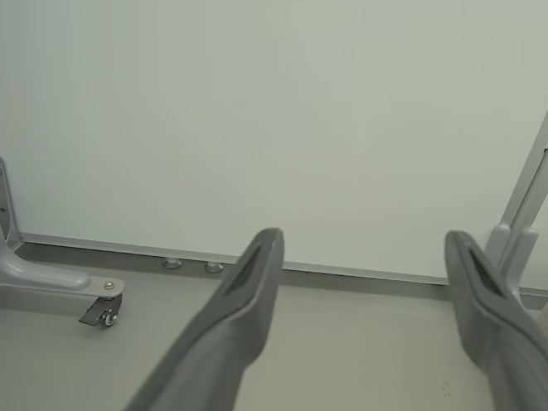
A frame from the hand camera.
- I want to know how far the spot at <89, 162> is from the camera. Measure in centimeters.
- Looks like 78.1 centimeters.
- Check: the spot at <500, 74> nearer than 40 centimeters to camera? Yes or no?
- No.
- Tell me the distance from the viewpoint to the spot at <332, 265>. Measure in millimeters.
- Its depth is about 864 millimeters.
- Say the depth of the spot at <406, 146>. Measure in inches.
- About 28.8 inches.
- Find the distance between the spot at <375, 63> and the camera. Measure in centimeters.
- It's roughly 66.9 centimeters from the lens.
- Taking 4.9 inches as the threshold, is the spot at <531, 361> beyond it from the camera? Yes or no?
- No.
